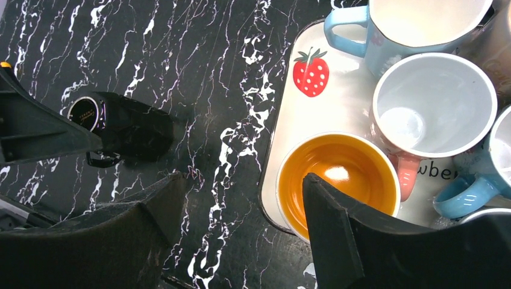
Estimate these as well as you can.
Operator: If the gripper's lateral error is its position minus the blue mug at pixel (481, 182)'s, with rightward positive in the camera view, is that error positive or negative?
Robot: Negative.
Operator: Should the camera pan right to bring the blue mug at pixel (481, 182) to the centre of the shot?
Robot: Yes.
